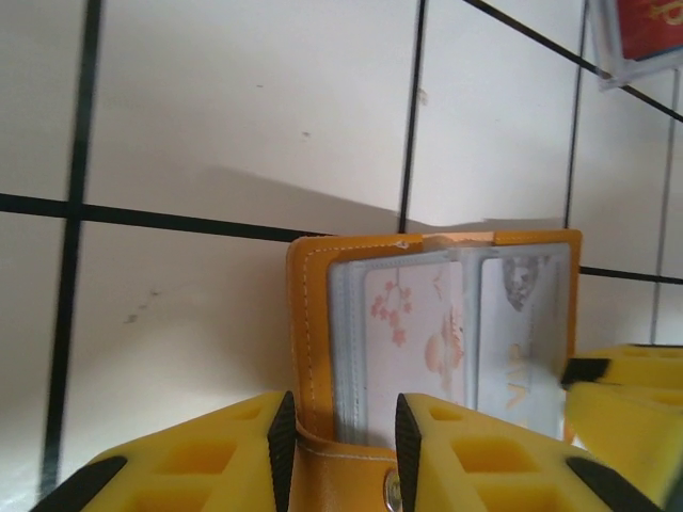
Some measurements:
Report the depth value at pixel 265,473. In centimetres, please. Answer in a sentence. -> From the lens, pixel 265,473 is about 6.5 centimetres away.
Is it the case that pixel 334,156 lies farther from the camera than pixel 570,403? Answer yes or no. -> No.
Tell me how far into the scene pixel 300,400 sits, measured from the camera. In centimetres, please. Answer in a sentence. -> In this image, the depth of pixel 300,400 is roughly 11.0 centimetres.
